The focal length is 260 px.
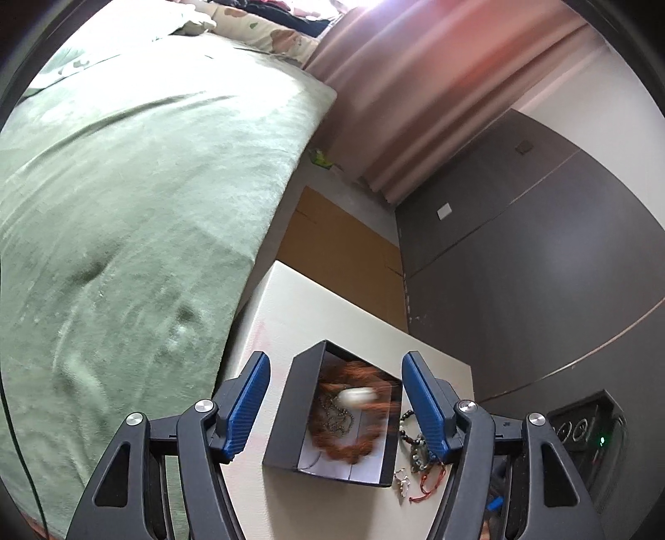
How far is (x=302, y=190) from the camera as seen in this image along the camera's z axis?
47.67 inches

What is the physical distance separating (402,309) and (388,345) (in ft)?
2.910

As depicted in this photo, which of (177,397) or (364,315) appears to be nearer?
(177,397)

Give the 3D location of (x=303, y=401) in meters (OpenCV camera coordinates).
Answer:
(-0.025, 0.089, 0.186)

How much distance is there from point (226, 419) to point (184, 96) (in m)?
0.600

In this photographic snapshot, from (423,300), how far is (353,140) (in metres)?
0.990

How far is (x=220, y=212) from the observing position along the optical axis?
0.944ft

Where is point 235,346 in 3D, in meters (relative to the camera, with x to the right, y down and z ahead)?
(-0.101, 0.059, 0.242)

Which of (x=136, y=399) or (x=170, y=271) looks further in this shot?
(x=170, y=271)

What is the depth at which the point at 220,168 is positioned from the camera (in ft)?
1.069

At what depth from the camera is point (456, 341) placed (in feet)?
2.925

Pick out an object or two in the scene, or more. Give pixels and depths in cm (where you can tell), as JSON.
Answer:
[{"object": "black box", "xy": [291, 416], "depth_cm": 18.9}, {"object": "green bed", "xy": [125, 208], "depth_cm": 20.2}, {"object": "silver chain", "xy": [338, 420]}, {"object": "white table", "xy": [291, 316], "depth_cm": 27.9}, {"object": "brown bead bracelet", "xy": [353, 445]}]

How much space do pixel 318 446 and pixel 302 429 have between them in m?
0.073

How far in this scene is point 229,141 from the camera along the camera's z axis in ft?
1.219

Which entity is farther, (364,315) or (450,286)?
(450,286)

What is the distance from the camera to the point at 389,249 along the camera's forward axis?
4.672 ft

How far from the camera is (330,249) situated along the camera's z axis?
1105 mm

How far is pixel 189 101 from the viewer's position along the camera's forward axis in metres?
0.360
